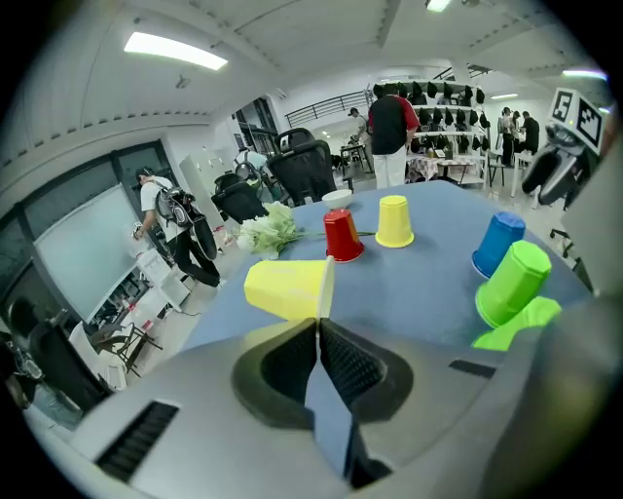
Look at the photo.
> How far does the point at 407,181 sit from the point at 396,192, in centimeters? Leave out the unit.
202.8
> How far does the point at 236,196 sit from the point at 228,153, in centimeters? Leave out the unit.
249.3
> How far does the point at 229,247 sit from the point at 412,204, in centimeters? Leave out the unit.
280.6
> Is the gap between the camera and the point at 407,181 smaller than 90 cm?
No
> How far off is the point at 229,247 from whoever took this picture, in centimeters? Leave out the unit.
247.1
